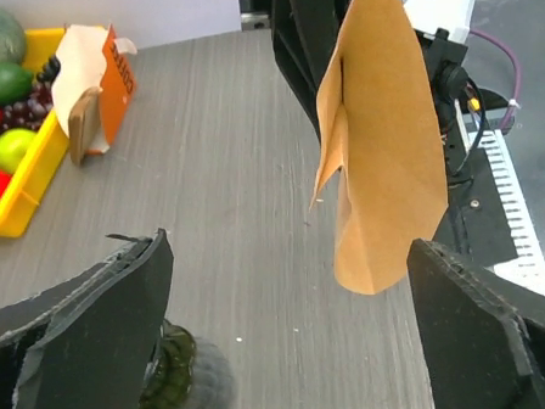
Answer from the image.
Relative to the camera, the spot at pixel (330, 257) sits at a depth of 53.5 cm.
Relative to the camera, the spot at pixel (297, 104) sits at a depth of 67.0 cm.
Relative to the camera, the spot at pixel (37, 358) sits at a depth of 7.4 cm.
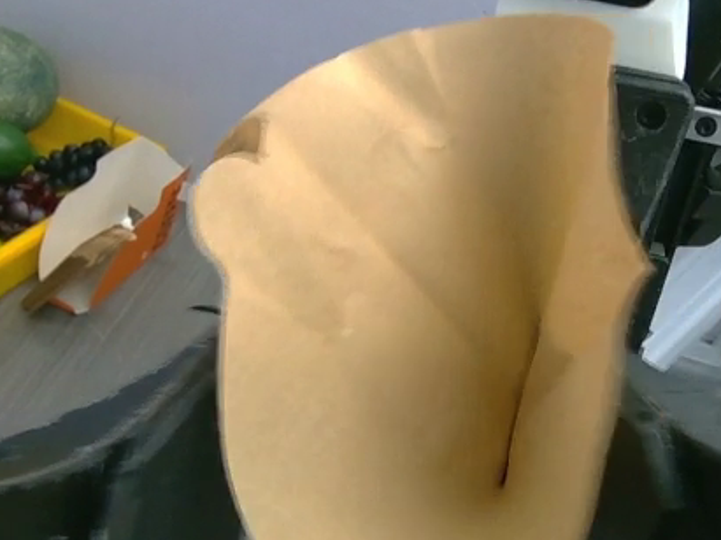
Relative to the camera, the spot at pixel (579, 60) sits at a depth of 10.2 cm.
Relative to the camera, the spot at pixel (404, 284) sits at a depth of 11.3 cm.
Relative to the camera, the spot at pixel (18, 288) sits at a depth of 69.2 cm.
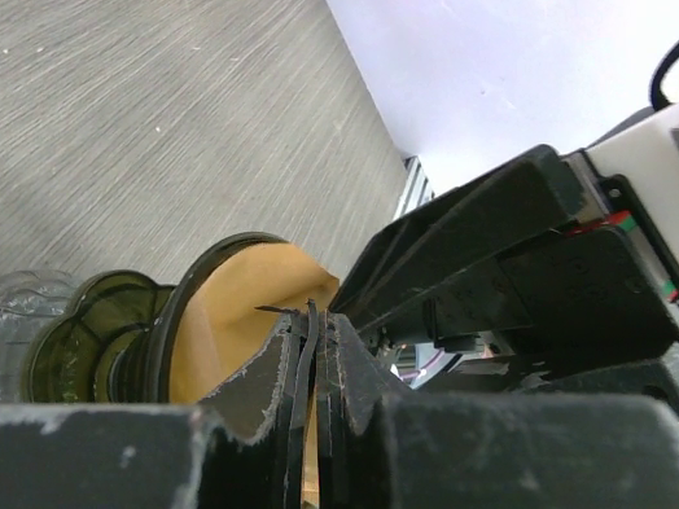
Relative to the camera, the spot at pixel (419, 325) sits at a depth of 57.5 cm.
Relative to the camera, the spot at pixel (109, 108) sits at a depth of 34.2 cm.
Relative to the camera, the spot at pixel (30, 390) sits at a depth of 18.5 cm.
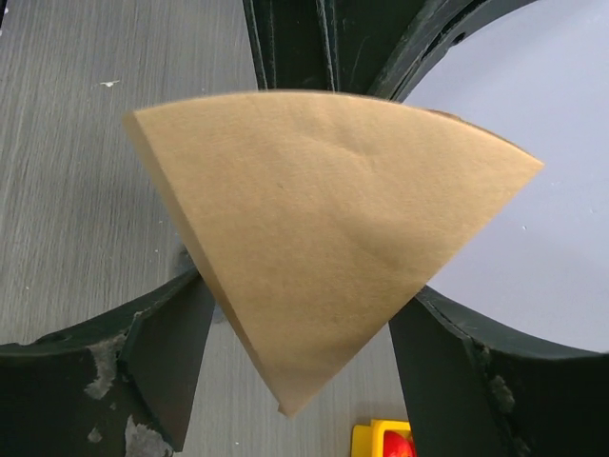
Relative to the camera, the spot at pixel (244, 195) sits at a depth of 9.0 cm.
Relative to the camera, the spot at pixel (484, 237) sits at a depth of 71.0 cm.
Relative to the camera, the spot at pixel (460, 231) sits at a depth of 9.2 cm.
